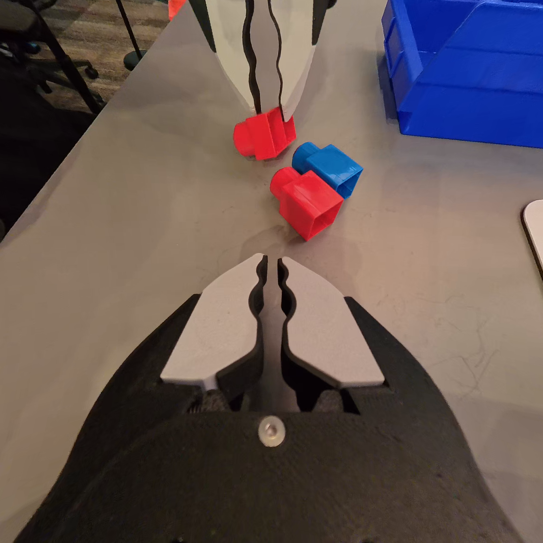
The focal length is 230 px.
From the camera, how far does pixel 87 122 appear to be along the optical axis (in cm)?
26.4

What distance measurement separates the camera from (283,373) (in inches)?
3.11

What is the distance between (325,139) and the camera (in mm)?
245

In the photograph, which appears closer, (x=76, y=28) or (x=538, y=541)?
(x=538, y=541)

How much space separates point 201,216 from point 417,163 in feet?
0.730

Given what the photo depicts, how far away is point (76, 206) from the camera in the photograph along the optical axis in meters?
0.198

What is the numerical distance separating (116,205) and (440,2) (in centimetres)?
45.4

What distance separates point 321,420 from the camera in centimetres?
5.2

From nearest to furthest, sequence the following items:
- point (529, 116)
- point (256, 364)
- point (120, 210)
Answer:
point (256, 364)
point (120, 210)
point (529, 116)

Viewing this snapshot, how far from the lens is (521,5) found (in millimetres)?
154

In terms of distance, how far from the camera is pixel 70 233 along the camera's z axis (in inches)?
7.35

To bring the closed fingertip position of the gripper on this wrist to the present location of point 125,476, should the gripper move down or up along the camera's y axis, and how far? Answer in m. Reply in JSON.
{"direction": "down", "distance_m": 0.047}

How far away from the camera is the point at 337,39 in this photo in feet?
1.103

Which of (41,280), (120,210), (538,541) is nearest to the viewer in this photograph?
(538,541)

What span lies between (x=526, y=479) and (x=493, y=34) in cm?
29.8

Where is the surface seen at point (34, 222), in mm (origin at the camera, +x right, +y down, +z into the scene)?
(-197, -41, 190)

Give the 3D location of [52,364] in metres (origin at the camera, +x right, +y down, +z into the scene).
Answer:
(-0.140, 0.060, 0.146)

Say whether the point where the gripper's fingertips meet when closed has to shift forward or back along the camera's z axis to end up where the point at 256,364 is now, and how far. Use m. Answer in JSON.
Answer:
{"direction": "back", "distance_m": 0.070}

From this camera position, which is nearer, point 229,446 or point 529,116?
point 229,446

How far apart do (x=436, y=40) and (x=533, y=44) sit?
0.207 metres

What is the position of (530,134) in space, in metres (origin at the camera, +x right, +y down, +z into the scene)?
(0.269, -0.142, 0.236)

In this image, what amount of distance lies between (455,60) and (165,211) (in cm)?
27.2

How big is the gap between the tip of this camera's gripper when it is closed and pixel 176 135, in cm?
19.3

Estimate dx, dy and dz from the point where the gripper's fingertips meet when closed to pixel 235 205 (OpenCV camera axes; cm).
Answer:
(-3.3, -5.2, 6.0)

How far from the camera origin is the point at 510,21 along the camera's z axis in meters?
0.163

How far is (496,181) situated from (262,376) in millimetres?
288

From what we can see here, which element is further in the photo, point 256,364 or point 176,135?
point 176,135
